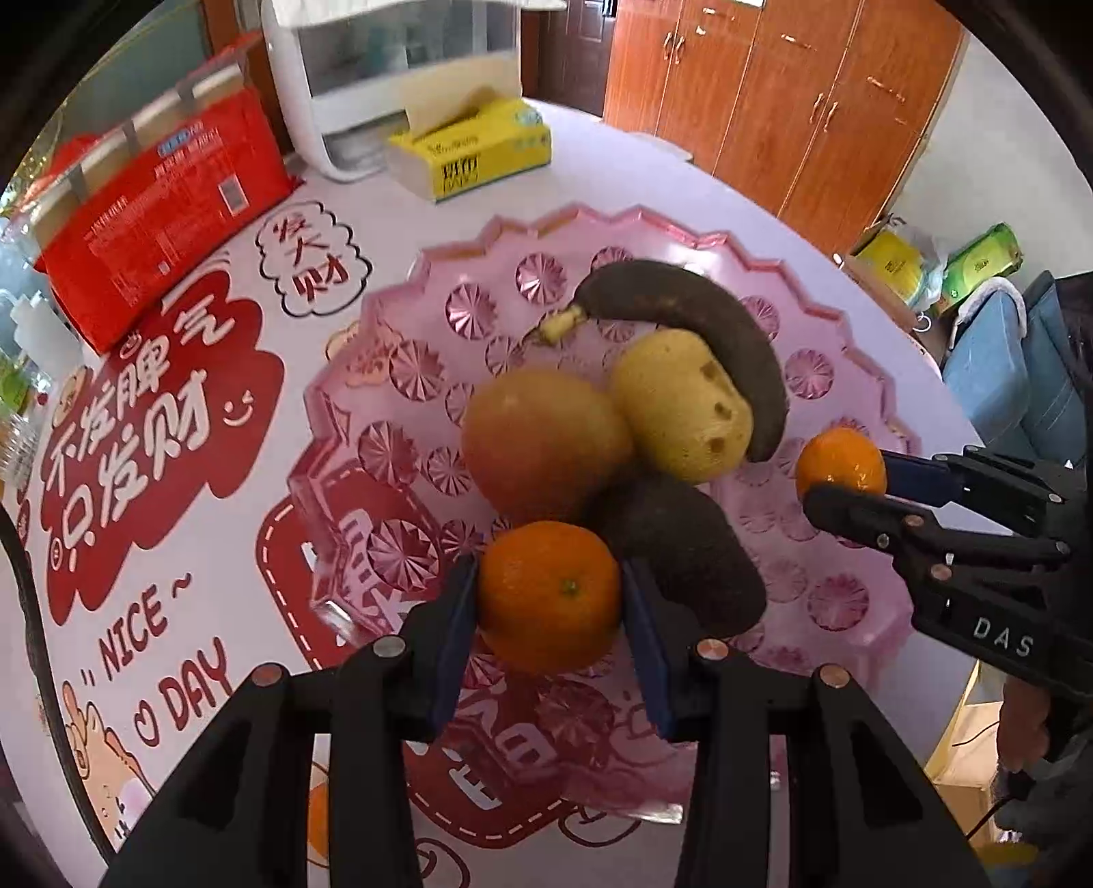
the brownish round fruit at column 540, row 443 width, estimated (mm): 58
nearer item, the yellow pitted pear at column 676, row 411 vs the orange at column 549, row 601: orange
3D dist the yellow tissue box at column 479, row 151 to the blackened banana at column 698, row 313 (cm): 25
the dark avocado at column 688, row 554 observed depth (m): 0.14
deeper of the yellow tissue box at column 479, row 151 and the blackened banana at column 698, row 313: yellow tissue box
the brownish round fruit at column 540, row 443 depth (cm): 14
